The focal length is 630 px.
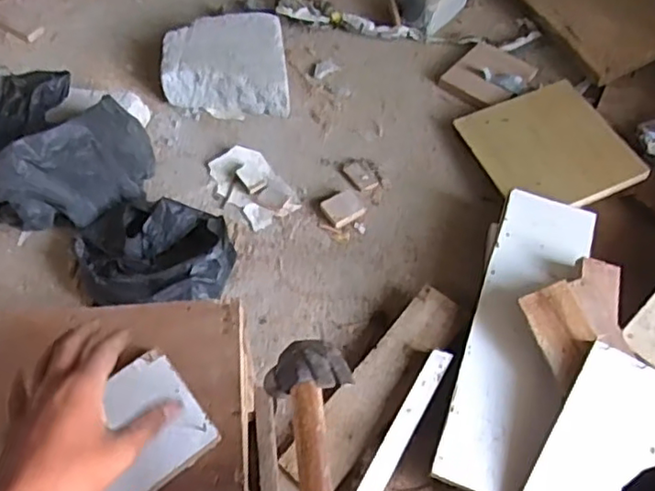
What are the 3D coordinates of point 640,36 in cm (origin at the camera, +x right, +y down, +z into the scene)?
(52.6, -35.1, 106.6)

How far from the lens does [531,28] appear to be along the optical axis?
3.739 ft

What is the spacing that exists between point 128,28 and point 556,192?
806mm

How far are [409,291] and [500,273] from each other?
0.406 ft

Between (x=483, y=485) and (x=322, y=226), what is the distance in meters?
0.412

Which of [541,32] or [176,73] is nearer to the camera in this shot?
[176,73]

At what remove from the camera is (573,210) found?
85.7 centimetres

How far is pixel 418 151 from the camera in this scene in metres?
0.987

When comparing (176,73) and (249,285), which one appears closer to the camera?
(249,285)

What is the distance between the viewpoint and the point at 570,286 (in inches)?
28.84

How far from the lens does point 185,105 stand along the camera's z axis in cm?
103.1

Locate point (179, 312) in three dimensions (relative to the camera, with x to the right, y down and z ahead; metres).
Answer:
(-0.142, 0.064, 0.597)

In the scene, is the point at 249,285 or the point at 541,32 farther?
the point at 541,32

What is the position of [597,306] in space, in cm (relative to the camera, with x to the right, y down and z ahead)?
(31.2, 7.0, 73.2)

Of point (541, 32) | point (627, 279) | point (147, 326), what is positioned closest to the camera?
point (147, 326)

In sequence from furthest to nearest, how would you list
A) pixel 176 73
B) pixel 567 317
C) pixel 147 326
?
pixel 176 73, pixel 567 317, pixel 147 326

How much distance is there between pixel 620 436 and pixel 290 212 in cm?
51.0

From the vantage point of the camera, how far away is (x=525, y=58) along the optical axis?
3.605 ft

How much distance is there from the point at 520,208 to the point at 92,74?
0.749 metres

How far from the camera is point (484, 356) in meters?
0.743

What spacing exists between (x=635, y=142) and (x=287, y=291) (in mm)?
575

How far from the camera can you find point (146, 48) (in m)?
1.135

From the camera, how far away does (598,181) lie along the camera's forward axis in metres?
0.895
